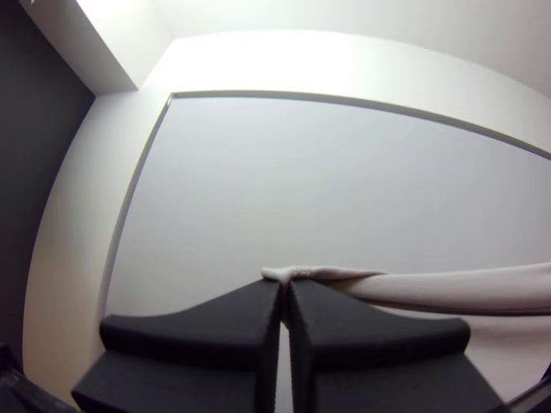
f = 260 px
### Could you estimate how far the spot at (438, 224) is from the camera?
50.1 centimeters

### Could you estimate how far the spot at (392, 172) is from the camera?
56.6 centimeters

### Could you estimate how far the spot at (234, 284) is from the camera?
56.5 centimeters

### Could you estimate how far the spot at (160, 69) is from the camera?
90.0 centimeters

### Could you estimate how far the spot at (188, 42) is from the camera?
91.4 centimeters

